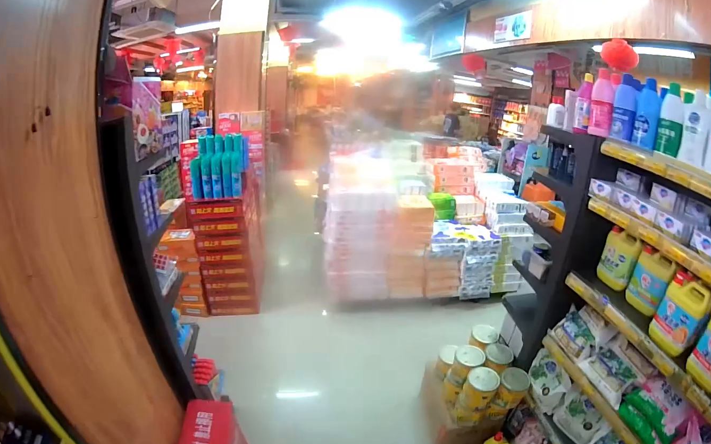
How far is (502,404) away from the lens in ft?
3.851

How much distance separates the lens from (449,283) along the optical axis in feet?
8.116

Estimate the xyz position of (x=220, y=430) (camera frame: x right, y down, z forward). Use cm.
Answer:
(-52.7, 74.1, 94.9)

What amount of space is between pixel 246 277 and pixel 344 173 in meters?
1.028

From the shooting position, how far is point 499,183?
2726mm

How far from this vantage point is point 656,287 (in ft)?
2.256

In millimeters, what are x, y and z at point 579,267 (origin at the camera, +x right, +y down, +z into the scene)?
(828, 158, 997)

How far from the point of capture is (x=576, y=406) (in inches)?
35.99

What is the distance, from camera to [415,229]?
2.257m

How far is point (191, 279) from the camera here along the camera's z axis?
7.702 feet

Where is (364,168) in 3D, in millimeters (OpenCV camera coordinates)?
(65, -391, 2367)

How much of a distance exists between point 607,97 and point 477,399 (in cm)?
136.9

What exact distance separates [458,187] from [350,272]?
50.65 inches

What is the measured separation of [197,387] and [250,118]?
313.2cm

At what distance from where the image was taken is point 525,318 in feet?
4.033

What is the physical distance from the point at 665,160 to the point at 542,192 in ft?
14.933

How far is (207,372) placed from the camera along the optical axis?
3.881 ft
